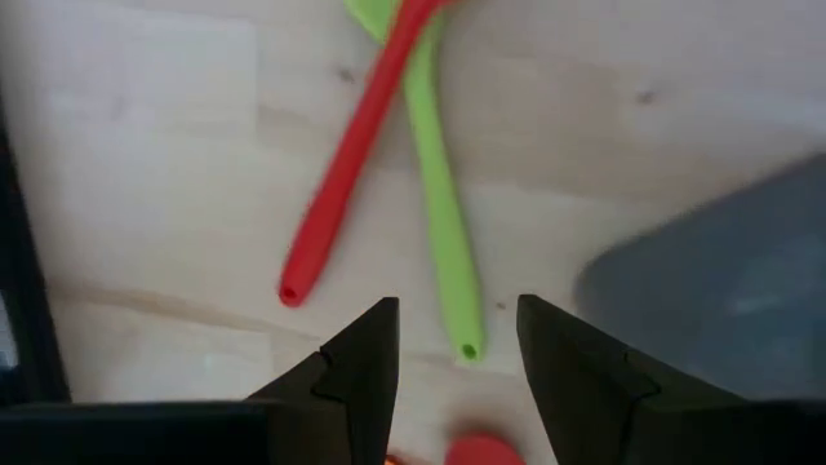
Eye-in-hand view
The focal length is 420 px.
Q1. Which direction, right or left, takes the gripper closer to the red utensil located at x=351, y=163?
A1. left

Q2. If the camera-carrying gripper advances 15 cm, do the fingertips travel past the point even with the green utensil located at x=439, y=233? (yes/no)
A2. yes

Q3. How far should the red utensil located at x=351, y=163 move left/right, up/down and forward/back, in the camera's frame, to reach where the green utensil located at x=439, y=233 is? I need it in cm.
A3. right by 3.6 cm, down by 2.8 cm, forward by 1.1 cm

